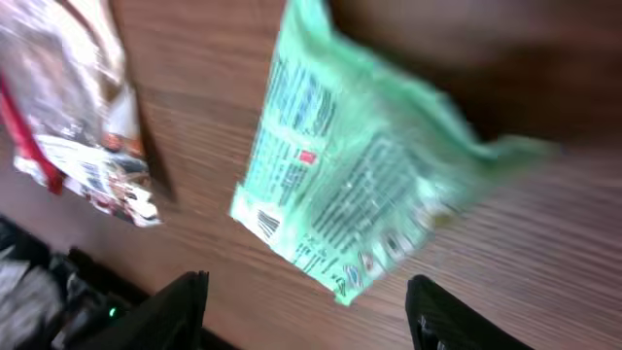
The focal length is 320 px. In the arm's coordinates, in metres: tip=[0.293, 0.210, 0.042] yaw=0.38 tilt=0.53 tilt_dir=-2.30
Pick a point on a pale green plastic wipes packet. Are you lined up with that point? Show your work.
Pale green plastic wipes packet: pixel (372, 165)
Spot straight below the gripper: (347, 224)
Gap right in the picture ≈ 0.006 m
Gap up in the picture ≈ 0.029 m
Picture right, in the arm's axes = (cos(yaw), sin(yaw)) = (cos(0.38), sin(0.38)) = (0.929, 0.371)
Picture up, in the arm's axes = (-sin(yaw), cos(yaw)) = (-0.371, 0.929)
Move = gap right * picture right + gap up * picture up = 0.006 * (0.929, 0.371) + 0.029 * (-0.371, 0.929) = (-0.005, 0.029) m
Target = tip + move = (0.293, 0.210) + (-0.005, 0.029) = (0.288, 0.239) m
Length of the move = sqrt((-0.005)^2 + 0.029^2) = 0.029 m
Lined up (within 0.02 m)? 0.029 >= 0.02, so no
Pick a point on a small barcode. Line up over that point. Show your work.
Small barcode: pixel (268, 224)
Spot straight below the gripper: (347, 224)
Gap right in the picture ≈ -0.040 m
Gap up in the picture ≈ -0.026 m
Picture right, in the arm's axes = (cos(yaw), sin(yaw)) = (cos(0.38), sin(0.38)) = (0.929, 0.371)
Picture up, in the arm's axes = (-sin(yaw), cos(yaw)) = (-0.371, 0.929)
Move = gap right * picture right + gap up * picture up = -0.040 * (0.929, 0.371) + (-0.026) * (-0.371, 0.929) = (-0.028, -0.039) m
Target = tip + move = (0.293, 0.210) + (-0.028, -0.039) = (0.265, 0.171) m
Length of the move = sqrt((-0.028)^2 + (-0.039)^2) = 0.048 m
Lined up to begin with (within 0.02 m)? 0.048 >= 0.02, so no
